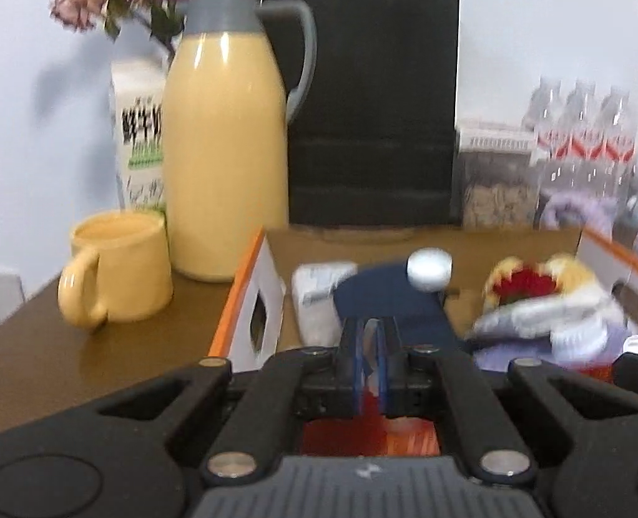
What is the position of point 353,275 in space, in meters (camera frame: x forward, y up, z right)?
(0.331, -0.012, 0.024)

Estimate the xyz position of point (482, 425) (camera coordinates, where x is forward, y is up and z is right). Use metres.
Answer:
(0.070, -0.028, 0.026)

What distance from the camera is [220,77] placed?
41.9 cm

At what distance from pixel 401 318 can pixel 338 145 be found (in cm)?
34.1

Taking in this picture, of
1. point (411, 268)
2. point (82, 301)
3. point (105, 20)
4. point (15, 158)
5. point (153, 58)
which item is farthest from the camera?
point (15, 158)

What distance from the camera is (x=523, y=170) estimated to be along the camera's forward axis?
538 mm

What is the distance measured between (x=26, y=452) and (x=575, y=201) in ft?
1.818

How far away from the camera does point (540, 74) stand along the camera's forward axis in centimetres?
61.0

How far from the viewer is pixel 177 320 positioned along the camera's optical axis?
409mm

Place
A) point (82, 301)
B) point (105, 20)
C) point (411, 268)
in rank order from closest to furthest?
point (411, 268) < point (82, 301) < point (105, 20)

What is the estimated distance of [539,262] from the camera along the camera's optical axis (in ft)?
1.414

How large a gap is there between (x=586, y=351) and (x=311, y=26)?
1.236 ft

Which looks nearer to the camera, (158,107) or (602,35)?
(158,107)

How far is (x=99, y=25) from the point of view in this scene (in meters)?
0.642

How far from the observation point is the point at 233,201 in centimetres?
45.9

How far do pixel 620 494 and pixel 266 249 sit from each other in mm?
378

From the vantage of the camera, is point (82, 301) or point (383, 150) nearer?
point (82, 301)

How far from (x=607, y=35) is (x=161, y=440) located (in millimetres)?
787

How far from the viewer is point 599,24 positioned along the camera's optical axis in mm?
564

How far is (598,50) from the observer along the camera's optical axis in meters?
0.581

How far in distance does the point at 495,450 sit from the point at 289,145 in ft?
1.806

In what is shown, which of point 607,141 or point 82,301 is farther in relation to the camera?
point 607,141

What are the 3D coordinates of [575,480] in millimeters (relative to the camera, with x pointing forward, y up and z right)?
(52, -32, 34)
